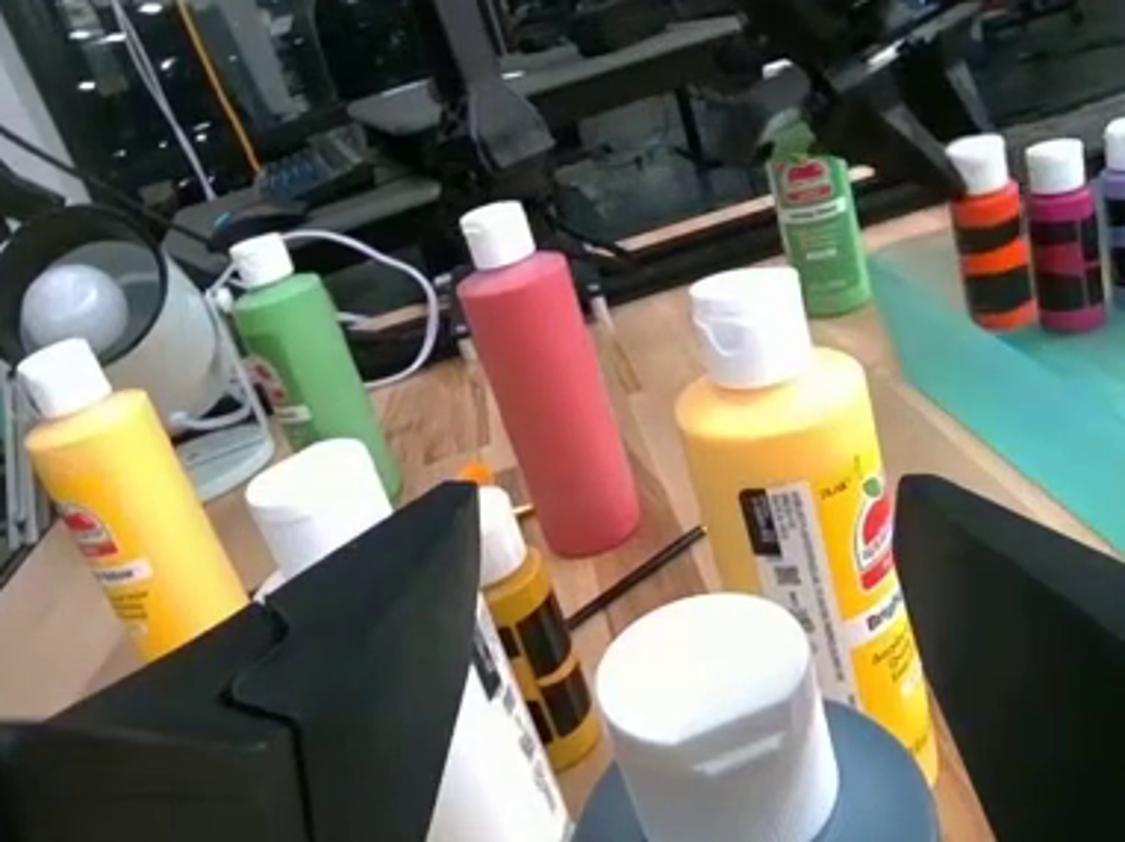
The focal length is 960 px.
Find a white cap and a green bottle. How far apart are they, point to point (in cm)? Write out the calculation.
White cap: pixel (708, 699), depth ~ 12.5 cm
Green bottle: pixel (304, 366), depth ~ 50.9 cm
Difference in the image plane ~ 18.2 cm
Depth difference = 50.9 - 12.5 = 38.4 cm
Total distance = sqrt(difference in the image plane**2 + depth difference**2) = sqrt(18.2**2 + 38.4**2) = 42.5 cm
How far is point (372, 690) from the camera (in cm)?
7.0
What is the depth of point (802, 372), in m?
0.230
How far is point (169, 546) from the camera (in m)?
0.395
